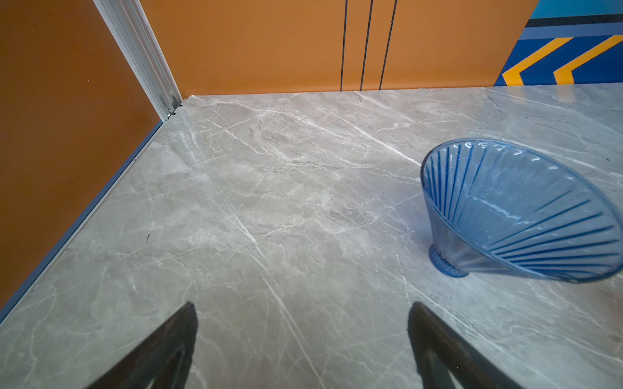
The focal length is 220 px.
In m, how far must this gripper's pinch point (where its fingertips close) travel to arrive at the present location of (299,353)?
0.075

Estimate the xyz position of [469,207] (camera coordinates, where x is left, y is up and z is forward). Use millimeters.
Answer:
(-126, -12, 165)

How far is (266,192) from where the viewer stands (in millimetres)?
244

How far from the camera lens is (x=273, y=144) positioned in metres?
0.300

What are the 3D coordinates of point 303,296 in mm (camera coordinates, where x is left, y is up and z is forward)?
(0, -78, 171)

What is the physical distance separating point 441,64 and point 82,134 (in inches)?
21.93

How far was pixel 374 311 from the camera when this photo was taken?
0.161 m

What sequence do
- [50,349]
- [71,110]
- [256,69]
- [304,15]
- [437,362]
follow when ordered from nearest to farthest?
[437,362]
[50,349]
[71,110]
[304,15]
[256,69]

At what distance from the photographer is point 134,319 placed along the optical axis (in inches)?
6.62

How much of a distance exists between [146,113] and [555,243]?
537 millimetres

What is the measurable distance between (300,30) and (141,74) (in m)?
0.285

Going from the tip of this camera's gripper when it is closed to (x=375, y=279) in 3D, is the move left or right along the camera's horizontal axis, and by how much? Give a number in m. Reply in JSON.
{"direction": "right", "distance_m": 0.059}

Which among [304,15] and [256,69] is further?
[256,69]

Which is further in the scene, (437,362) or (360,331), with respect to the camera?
(360,331)

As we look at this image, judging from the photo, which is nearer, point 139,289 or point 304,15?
point 139,289

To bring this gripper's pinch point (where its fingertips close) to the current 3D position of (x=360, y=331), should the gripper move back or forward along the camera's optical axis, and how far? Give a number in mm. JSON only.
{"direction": "forward", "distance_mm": 60}

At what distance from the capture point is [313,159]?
0.274m

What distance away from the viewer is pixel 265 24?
35.4cm

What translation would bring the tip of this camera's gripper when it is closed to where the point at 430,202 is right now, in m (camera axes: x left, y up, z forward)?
(-0.074, 0.044, 0.031)

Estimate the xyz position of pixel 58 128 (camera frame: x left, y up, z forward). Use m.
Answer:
(0.294, 0.069, 0.262)

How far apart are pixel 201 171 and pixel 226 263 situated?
129 mm

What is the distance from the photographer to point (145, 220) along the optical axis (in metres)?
0.229

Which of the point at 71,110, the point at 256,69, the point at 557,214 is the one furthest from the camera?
the point at 256,69

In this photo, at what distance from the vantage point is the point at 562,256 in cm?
12.1

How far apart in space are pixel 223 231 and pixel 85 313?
11.6 cm

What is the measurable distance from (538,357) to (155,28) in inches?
22.67

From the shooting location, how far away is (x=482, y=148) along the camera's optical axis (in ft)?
0.509
